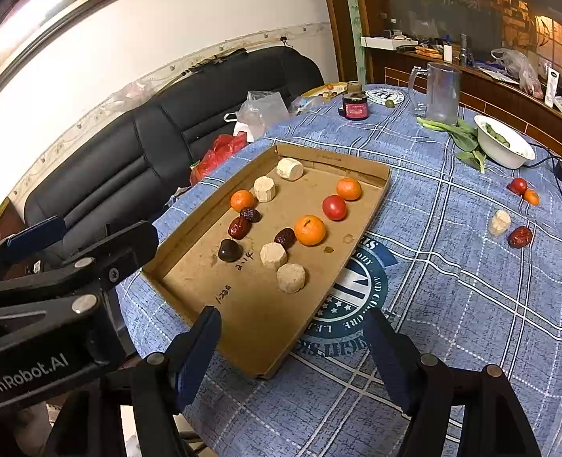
Question: Distance between the spot at pixel x=232, y=352 and the blue plaid tablecloth at pixel x=472, y=309 please
In cm, please. Leave out the unit.
Answer: 25.5

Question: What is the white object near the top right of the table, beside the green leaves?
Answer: It's a white bowl.

Question: which is deeper the spot at pixel x=358, y=65 or the blue plaid tablecloth at pixel x=472, y=309
Answer: spot at pixel x=358, y=65

Question: Next, the distance between the spot at pixel x=169, y=231 and the spot at pixel x=155, y=364. In cm, please. Leave out the unit.
Answer: 31.3

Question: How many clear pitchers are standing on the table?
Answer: Just one.

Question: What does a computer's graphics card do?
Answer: It produces the images that a computer shows on its screen.

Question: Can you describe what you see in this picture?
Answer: I see a table with a blue checked cloth, holding a shallow brown box with small round and blocky items in it, plus a clear pitcher, a jar and a white bowl, next to a black sofa.

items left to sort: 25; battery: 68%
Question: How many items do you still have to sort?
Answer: 25 items.

